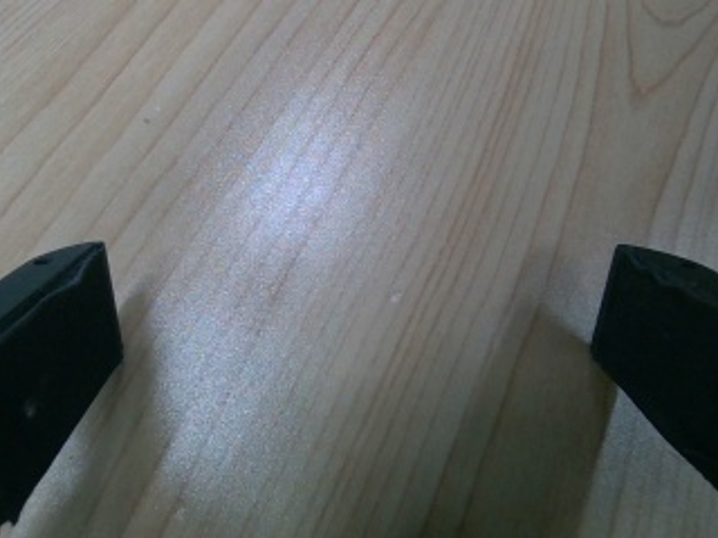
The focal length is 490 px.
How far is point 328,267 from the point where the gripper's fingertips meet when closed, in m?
0.01

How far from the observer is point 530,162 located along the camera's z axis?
0.386ft

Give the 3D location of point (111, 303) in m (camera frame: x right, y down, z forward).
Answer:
(-0.042, 0.006, 0.080)

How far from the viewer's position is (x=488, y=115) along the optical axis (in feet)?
0.40

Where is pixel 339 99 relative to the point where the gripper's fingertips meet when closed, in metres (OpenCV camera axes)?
(-0.007, -0.044, 0.009)

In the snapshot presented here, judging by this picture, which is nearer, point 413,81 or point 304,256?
point 304,256

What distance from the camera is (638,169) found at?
119 millimetres

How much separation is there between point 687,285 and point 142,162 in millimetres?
108

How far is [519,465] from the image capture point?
9.2 cm

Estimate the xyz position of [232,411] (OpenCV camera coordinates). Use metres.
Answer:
(-0.024, 0.027, 0.091)

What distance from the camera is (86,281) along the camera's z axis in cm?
7.2

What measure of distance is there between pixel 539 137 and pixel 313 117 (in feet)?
0.18

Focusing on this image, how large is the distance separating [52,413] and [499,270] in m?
0.09

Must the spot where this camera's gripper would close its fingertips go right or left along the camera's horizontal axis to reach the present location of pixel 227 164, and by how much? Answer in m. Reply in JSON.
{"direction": "left", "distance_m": 0.033}

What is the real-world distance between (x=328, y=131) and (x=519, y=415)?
75 mm

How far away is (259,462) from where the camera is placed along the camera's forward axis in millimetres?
88

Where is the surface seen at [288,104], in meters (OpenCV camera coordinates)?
(-0.018, -0.041, 0.119)

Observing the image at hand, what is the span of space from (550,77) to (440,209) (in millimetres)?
51

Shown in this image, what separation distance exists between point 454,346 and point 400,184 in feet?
0.13

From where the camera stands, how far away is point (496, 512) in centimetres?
8.8

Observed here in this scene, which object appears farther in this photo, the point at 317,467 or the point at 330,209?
the point at 330,209

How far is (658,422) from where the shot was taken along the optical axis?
3.06 inches

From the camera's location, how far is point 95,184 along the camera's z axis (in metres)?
0.11

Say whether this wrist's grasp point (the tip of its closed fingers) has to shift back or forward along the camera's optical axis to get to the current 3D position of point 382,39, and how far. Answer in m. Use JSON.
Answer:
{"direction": "forward", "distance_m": 0.018}

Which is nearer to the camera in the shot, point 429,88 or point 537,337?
point 537,337
